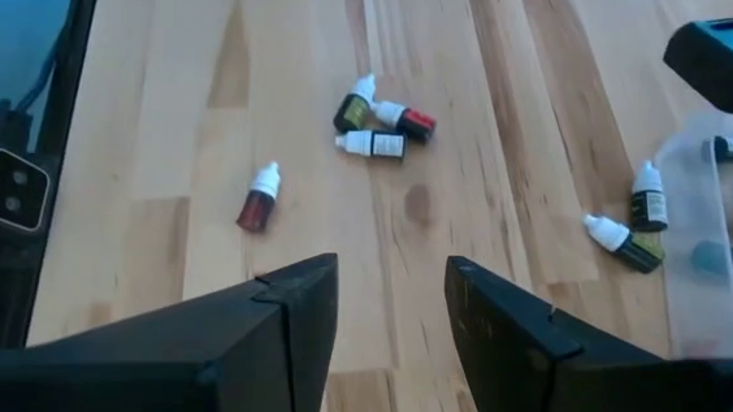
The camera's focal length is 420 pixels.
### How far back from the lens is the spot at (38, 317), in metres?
0.255 m

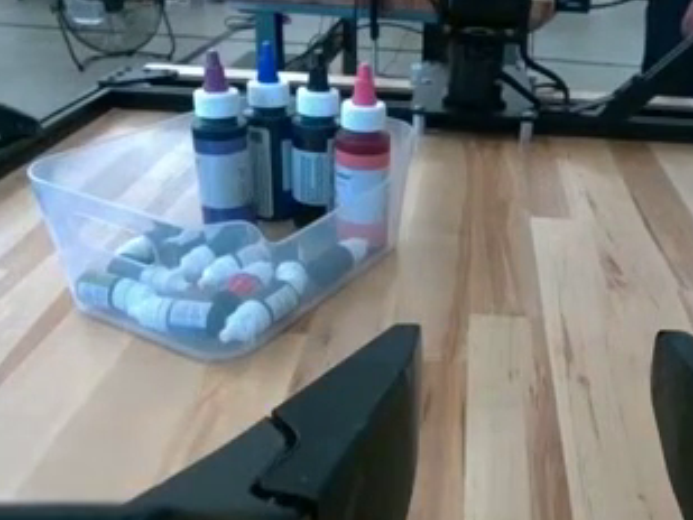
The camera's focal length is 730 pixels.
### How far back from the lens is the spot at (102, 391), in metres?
0.400 m

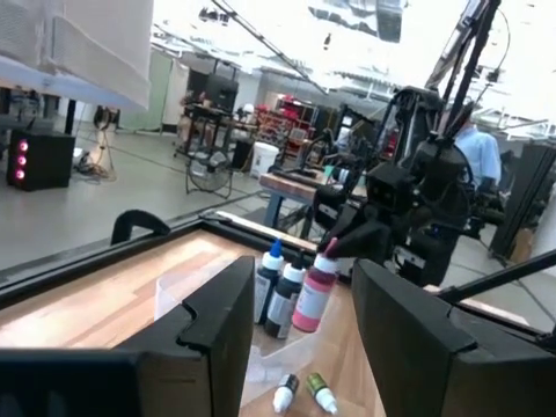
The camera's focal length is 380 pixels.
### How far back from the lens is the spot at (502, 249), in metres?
4.376 m

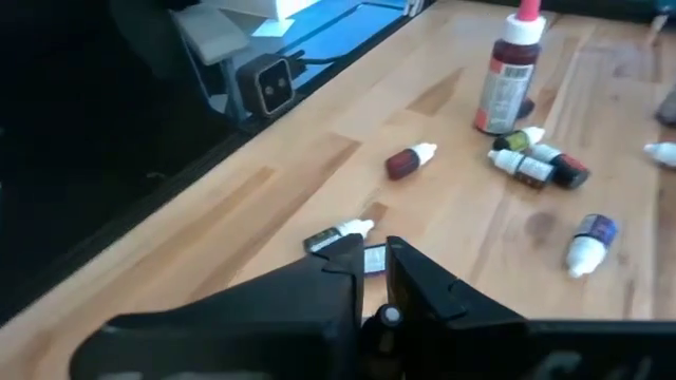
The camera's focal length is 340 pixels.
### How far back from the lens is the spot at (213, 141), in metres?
0.315 m

